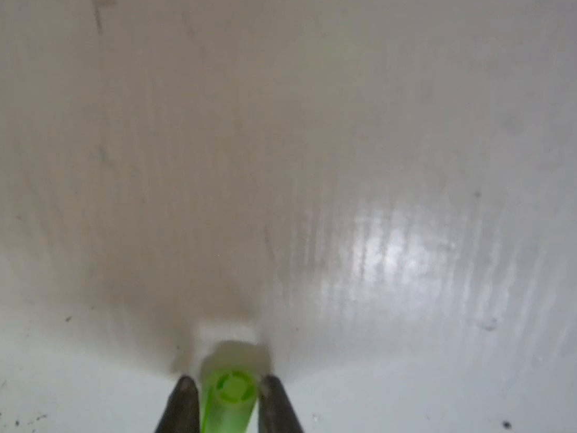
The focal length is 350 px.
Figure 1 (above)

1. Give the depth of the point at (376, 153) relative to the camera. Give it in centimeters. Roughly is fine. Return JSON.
{"value_cm": 7}
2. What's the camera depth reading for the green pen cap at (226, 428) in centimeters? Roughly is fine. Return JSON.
{"value_cm": 10}
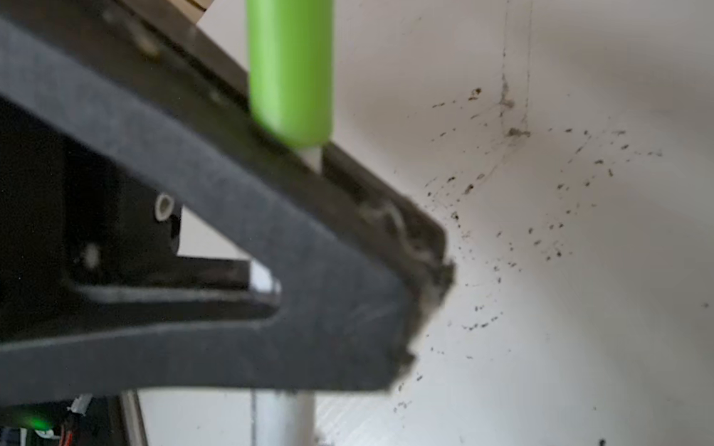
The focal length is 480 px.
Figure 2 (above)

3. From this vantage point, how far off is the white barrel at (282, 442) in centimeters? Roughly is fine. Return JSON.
{"value_cm": 7}
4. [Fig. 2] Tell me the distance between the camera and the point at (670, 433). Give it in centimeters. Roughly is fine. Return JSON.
{"value_cm": 17}
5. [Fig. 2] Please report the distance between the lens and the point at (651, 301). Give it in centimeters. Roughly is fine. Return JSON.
{"value_cm": 19}
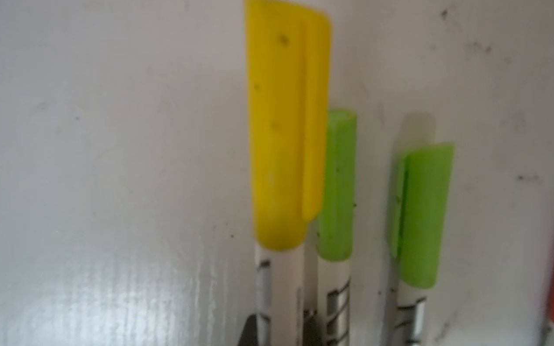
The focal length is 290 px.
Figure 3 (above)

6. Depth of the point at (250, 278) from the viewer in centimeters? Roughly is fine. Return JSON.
{"value_cm": 10}
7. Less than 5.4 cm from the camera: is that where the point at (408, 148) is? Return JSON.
{"value": false}
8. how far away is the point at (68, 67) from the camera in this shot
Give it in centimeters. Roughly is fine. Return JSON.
{"value_cm": 8}
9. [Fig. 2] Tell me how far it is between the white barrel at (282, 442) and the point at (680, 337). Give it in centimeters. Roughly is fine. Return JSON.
{"value_cm": 16}
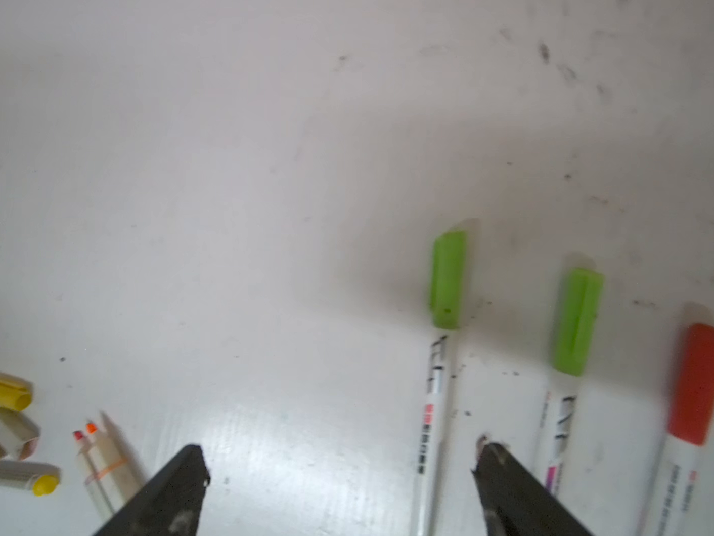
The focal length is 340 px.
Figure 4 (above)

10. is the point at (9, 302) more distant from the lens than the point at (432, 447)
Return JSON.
{"value": true}
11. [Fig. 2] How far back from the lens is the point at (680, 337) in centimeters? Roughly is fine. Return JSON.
{"value_cm": 18}
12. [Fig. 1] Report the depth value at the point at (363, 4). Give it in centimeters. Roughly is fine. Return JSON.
{"value_cm": 6}
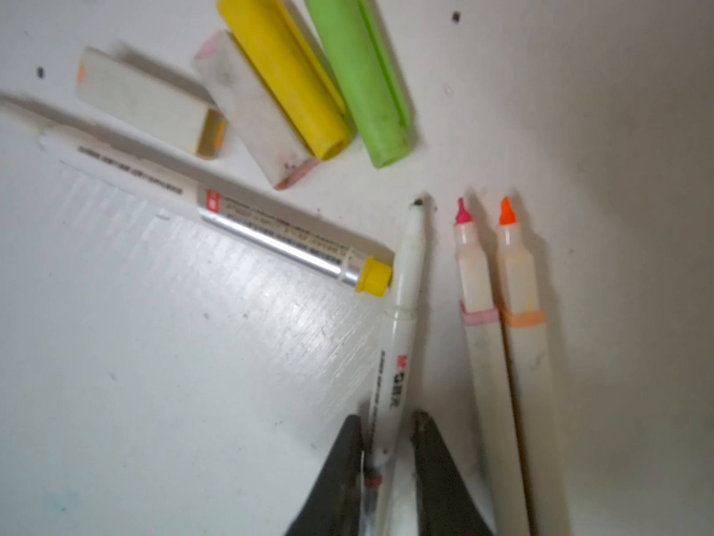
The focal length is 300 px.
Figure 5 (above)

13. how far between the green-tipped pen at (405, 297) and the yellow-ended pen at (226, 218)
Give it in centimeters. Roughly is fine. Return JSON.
{"value_cm": 5}
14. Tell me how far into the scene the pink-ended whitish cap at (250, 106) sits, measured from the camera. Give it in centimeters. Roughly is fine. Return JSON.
{"value_cm": 8}
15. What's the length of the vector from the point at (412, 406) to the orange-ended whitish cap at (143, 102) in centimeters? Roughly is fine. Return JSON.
{"value_cm": 11}
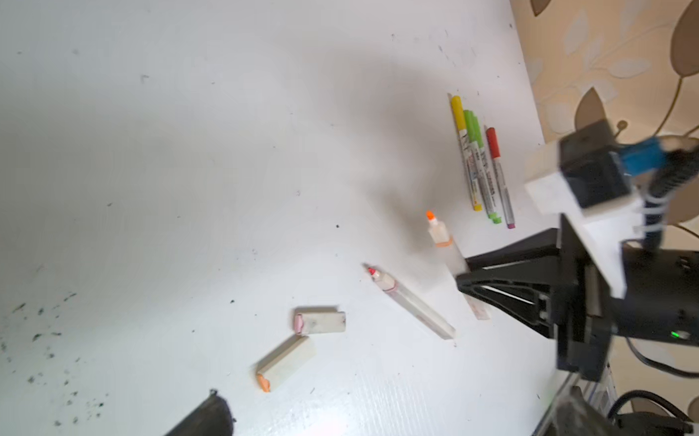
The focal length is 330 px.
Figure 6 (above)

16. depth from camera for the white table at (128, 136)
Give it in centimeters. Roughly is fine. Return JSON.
{"value_cm": 20}
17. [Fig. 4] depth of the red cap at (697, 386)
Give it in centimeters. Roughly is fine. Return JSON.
{"value_cm": 13}
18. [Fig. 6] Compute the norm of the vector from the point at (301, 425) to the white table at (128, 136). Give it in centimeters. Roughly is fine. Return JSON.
{"value_cm": 19}
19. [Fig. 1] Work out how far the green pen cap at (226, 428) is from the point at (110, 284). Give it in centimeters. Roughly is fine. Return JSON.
{"value_cm": 5}
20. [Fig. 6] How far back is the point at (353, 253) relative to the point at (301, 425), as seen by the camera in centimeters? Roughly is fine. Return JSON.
{"value_cm": 6}
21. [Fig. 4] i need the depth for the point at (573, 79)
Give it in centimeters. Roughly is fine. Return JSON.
{"value_cm": 16}
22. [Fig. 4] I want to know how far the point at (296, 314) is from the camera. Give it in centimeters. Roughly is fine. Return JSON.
{"value_cm": 18}
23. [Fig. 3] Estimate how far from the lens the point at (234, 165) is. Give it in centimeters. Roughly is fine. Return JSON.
{"value_cm": 9}
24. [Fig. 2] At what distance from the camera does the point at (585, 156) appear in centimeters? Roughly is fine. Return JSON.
{"value_cm": 21}
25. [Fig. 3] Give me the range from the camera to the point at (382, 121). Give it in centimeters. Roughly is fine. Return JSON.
{"value_cm": 9}
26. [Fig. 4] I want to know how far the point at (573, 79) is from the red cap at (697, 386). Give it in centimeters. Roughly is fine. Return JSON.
{"value_cm": 13}
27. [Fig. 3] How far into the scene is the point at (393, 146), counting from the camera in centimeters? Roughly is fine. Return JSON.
{"value_cm": 9}
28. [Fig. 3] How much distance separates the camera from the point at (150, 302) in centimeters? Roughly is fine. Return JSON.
{"value_cm": 10}
